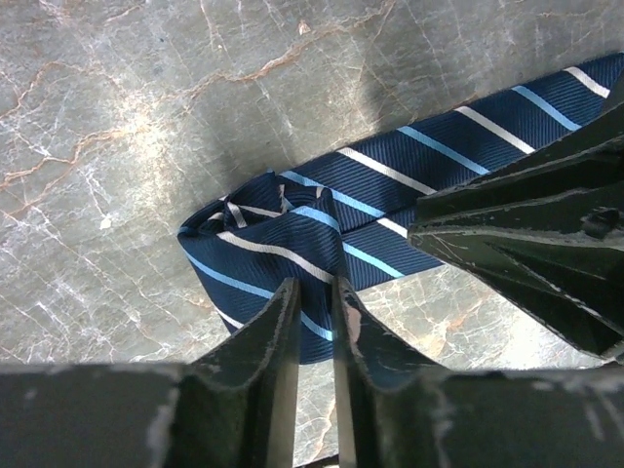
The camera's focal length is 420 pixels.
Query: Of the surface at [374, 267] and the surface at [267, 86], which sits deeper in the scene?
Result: surface at [374, 267]
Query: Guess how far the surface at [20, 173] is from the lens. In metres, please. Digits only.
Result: 0.154
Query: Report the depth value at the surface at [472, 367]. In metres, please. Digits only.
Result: 0.227
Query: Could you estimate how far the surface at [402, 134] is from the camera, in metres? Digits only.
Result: 0.172
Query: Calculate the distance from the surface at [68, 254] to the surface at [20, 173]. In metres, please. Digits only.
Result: 0.035
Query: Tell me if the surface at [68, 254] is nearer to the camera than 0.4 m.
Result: Yes.
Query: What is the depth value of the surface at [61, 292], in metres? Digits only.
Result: 0.173
